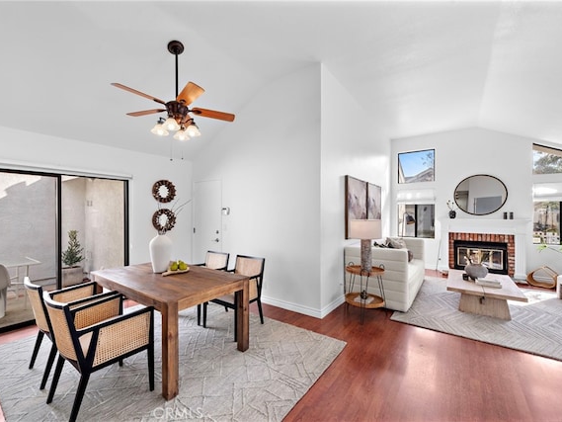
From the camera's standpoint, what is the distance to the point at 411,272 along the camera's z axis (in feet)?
12.3

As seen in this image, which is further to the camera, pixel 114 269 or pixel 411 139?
pixel 411 139

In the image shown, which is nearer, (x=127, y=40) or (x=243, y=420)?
(x=243, y=420)

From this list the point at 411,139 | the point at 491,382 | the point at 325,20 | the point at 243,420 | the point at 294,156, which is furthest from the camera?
the point at 411,139

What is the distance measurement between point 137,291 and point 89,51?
2.47 m

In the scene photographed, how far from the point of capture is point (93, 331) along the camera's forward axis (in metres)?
1.60

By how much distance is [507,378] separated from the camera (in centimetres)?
218

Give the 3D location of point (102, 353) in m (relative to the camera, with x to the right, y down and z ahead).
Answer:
(-1.21, 0.96, 1.68)

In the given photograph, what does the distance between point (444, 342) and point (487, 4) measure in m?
3.20

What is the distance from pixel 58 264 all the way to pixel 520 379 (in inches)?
203

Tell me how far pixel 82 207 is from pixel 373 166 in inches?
204

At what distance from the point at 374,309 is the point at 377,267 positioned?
603 millimetres

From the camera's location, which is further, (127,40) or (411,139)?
(411,139)

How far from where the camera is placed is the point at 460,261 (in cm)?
576

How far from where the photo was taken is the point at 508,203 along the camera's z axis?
5440 millimetres

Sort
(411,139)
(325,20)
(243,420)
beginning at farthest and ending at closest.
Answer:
1. (411,139)
2. (325,20)
3. (243,420)

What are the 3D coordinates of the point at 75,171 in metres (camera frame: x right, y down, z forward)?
(-2.84, -0.54, 3.41)

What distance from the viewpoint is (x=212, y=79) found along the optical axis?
3408 millimetres

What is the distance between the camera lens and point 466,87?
3850mm

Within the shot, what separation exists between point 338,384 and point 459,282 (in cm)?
263

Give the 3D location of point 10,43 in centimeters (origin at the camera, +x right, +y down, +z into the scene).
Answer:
(-247, -152, 223)

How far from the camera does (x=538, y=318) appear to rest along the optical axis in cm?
331

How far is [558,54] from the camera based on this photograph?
8.86ft
